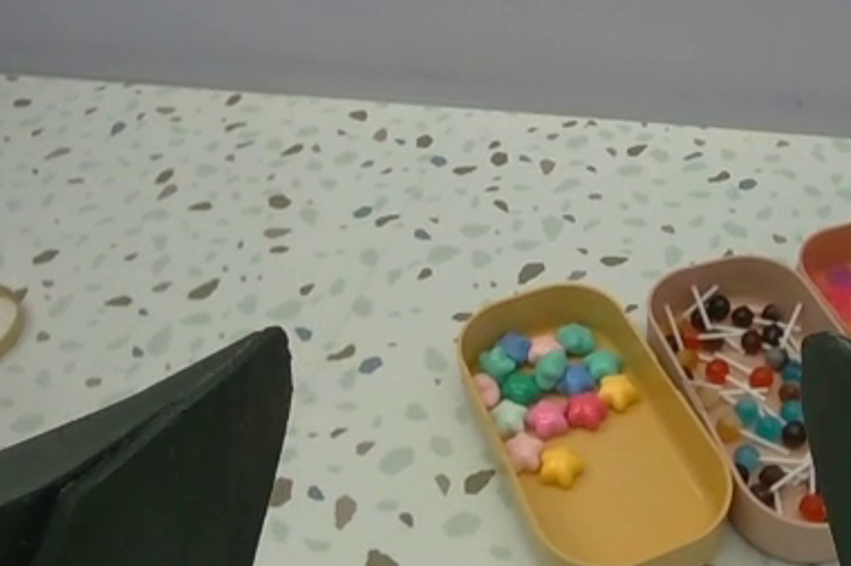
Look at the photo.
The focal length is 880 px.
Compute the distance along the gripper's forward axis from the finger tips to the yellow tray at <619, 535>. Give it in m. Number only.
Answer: 0.094
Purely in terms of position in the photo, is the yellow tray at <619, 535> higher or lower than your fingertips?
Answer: lower
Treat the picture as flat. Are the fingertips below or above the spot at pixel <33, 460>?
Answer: above
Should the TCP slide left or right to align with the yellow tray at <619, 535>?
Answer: right
